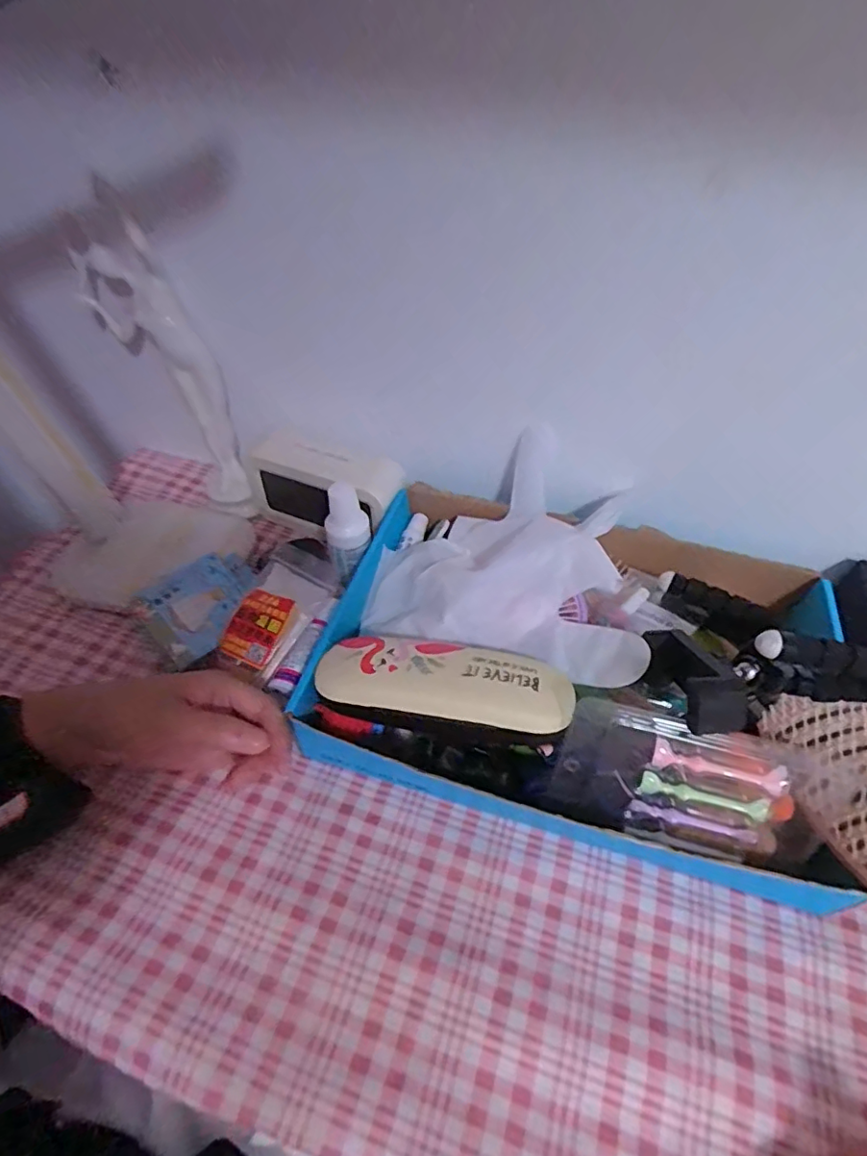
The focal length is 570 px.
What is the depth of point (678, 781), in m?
0.275
